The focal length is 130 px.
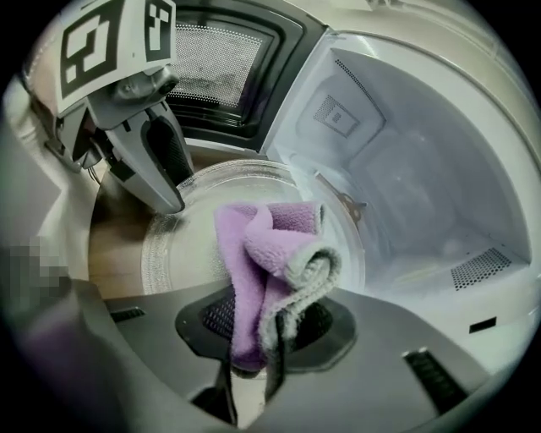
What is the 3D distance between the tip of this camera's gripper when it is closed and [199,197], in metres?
0.118

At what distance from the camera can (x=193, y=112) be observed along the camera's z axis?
152mm

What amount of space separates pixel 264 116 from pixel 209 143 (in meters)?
0.107

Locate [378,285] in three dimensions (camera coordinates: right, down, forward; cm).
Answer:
(16.4, 10.8, 14.6)

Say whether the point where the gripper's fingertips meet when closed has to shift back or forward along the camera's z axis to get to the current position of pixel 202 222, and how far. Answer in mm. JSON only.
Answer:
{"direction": "forward", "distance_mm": 34}

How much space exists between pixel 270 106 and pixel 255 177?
0.117m

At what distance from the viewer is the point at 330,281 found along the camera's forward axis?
63mm

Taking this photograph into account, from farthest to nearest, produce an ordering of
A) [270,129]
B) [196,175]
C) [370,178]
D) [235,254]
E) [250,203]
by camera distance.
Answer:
[370,178] > [270,129] > [196,175] > [250,203] > [235,254]

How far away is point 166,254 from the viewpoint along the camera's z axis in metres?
0.111

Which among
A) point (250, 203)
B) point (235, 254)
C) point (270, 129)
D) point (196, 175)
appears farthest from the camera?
point (270, 129)

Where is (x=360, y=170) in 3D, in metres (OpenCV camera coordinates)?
(0.260, -0.129, 0.315)

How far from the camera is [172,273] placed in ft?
0.352

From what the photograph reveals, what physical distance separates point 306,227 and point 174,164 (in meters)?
0.173

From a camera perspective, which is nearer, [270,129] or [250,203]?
[250,203]

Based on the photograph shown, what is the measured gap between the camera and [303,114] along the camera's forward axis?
0.190m

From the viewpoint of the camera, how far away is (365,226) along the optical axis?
0.224m

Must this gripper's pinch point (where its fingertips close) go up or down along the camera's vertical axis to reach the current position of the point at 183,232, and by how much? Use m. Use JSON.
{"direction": "up", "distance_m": 0.033}

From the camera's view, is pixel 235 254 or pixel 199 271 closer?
pixel 235 254

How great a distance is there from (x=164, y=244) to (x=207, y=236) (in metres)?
0.050

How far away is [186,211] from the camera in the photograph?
0.450 feet

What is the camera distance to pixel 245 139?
0.685 feet

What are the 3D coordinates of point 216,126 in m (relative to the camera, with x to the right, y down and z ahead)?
(-0.090, -0.147, 0.178)

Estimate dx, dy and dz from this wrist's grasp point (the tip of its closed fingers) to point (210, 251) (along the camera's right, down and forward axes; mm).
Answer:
(-61, -12, 26)

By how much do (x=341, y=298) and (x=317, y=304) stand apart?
0.015m

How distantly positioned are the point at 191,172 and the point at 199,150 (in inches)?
3.26

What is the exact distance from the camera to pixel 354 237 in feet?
0.592
